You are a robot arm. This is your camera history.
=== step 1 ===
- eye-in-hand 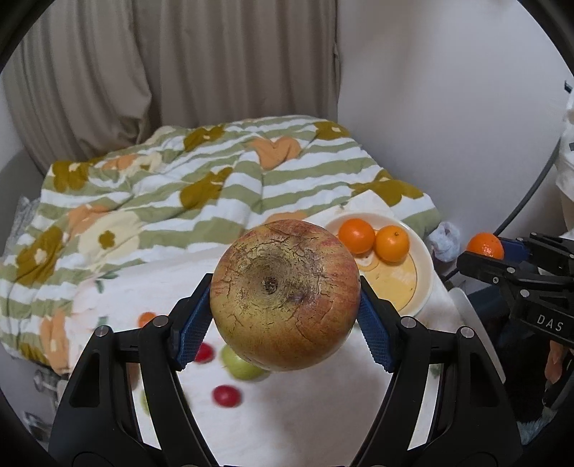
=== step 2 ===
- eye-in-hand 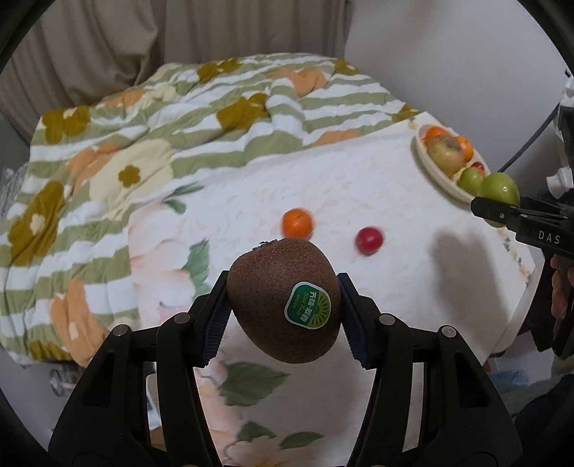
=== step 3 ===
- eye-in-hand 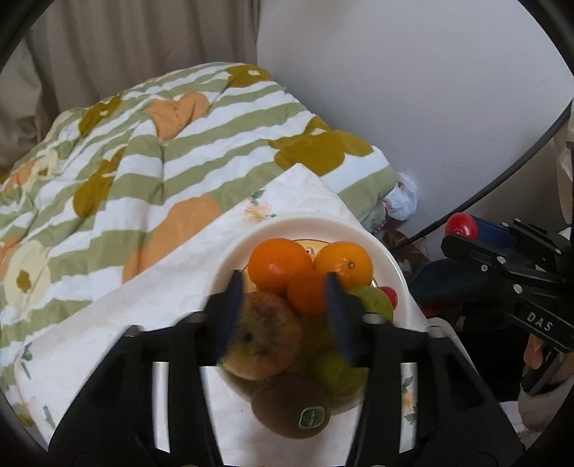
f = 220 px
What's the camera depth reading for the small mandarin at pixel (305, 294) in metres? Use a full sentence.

From the lens, the small mandarin at pixel (305, 294) is about 0.152 m away.

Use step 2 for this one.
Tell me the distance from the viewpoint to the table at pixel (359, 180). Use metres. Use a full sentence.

Seen from the camera, the table at pixel (359, 180) lies at a depth of 0.300 m.

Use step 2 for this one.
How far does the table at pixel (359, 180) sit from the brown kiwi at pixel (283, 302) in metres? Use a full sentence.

The actual distance between the brown kiwi at pixel (283, 302) and the table at pixel (359, 180) is close to 0.258 m.

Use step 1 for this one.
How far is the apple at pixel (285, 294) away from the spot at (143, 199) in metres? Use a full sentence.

The real-world distance between the apple at pixel (285, 294) and the spot at (143, 199) is approximately 0.828 m.

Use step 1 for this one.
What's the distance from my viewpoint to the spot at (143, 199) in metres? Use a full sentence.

The spot at (143, 199) is at a depth of 0.702 m.

